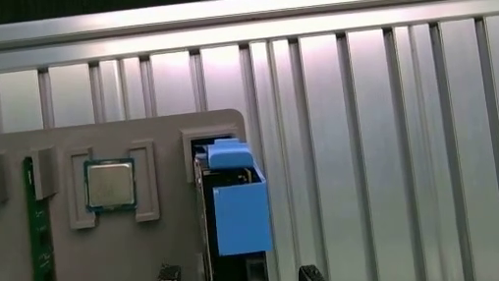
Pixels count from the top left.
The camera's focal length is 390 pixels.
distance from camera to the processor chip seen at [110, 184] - 28.1 cm
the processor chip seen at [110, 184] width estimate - 3.5 cm
